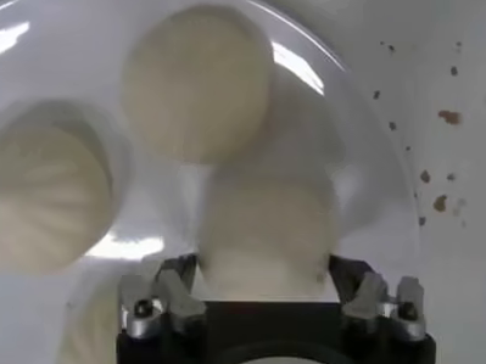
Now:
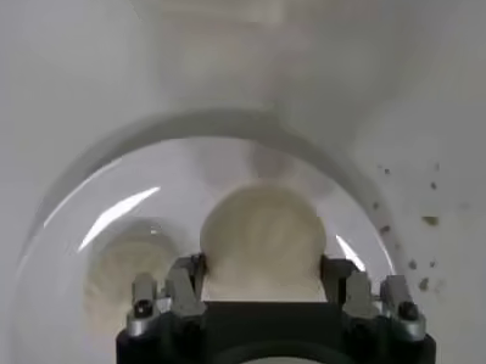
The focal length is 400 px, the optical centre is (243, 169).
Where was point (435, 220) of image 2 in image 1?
[456, 118]
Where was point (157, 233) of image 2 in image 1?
[71, 123]
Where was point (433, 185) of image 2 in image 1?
[452, 69]
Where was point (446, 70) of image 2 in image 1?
out of view
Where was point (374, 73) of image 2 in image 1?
out of view
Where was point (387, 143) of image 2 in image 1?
[392, 9]
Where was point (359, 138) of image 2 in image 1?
[355, 1]
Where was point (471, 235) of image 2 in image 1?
out of view
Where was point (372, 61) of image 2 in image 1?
out of view
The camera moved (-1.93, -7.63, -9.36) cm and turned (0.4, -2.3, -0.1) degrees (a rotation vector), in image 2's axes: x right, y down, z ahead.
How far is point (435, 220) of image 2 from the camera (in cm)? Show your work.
Same point in image 1: (456, 118)
Lens distortion: small
Without the rotation = (456, 118) rotated by (-0.4, 2.3, 0.1) degrees = (477, 120)
Disparity in y = 120 - 220 = -100 px
Pixels from centre = 120 - 169 = -49 px
Depth = (focal length × move down - pixels from centre × move ahead) / disparity = (400 × (-7.63) - (-49) × (-9.36)) / (-100) = (-3052 - 458.64) / (-100) = -3510.64 / (-100) = 35.1 cm
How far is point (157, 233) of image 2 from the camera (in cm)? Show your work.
Same point in image 1: (71, 123)
Lens distortion: small
Without the rotation = (71, 123) rotated by (-0.4, 2.3, 0.1) degrees = (90, 126)
Disparity in y = 126 - 233 = -107 px
Pixels from centre = 126 - 169 = -43 px
Depth = (focal length × move down - pixels from centre × move ahead) / disparity = (400 × (-7.63) - (-43) × (-9.36)) / (-107) = (-3052 - 402.48) / (-107) = -3454.48 / (-107) = 32.3 cm
